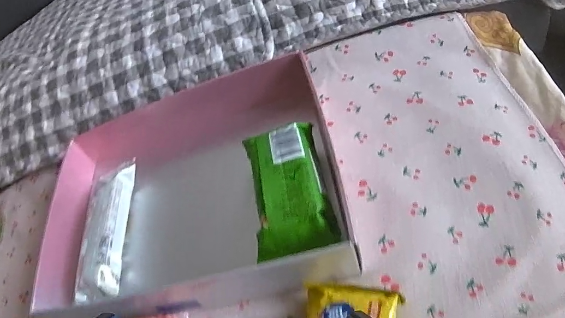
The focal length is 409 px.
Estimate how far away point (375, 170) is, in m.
0.289
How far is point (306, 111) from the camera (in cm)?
34.1
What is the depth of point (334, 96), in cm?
34.5
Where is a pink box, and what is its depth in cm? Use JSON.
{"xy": [189, 114], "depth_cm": 37.8}
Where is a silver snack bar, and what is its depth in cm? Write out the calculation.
Pixel: (107, 232)
Edges: (84, 230), (126, 236)
Size in pixels = sqrt((126 - 84)**2 + (236 - 230)**2) = 42 px
Actual size ~ 3.6 cm
Distance = focal length * actual size / size in pixels = 409 * 3.6 / 42 = 35.1 cm
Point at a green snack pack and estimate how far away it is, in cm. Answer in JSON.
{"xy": [289, 191], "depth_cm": 25.4}
